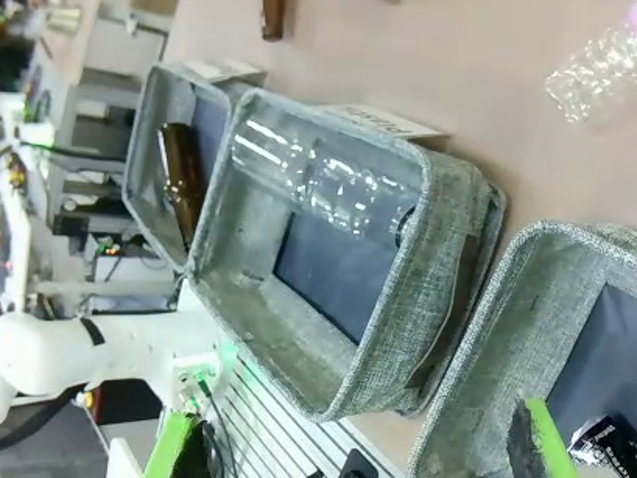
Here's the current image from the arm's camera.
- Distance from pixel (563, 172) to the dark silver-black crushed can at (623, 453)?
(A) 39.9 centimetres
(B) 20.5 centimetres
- B
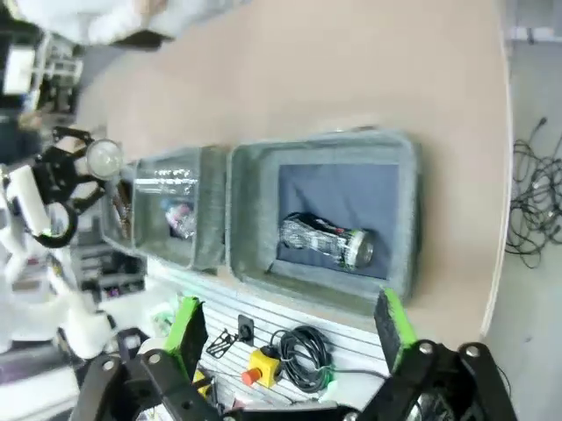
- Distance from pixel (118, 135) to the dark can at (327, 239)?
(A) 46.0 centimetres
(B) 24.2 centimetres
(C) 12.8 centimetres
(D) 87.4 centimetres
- D
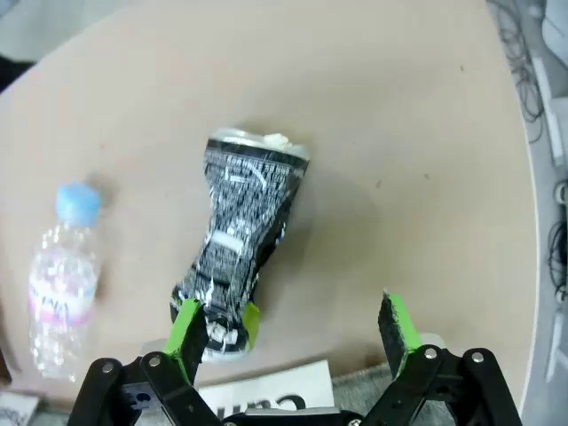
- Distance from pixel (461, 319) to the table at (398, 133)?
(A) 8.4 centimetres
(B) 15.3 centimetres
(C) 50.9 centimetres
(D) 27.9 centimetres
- B
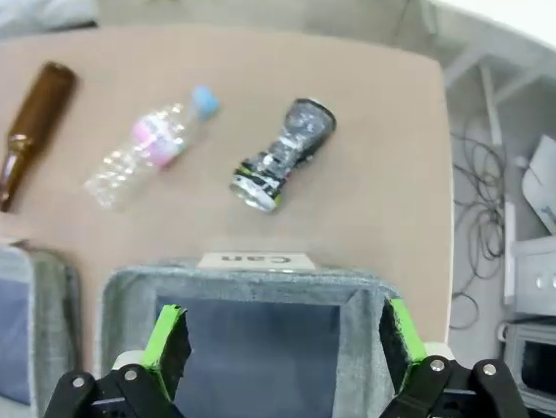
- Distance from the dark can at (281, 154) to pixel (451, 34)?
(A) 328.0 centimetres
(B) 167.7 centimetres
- B
